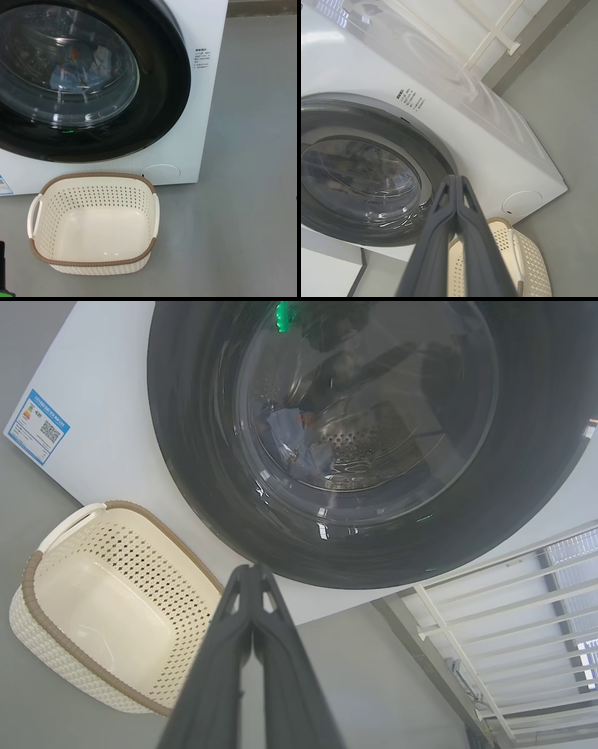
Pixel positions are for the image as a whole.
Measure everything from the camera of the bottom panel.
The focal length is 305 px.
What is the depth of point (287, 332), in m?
0.334
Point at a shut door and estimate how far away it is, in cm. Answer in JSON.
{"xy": [197, 457], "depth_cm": 37.8}
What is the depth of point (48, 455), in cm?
46.5
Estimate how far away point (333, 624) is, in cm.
105.8
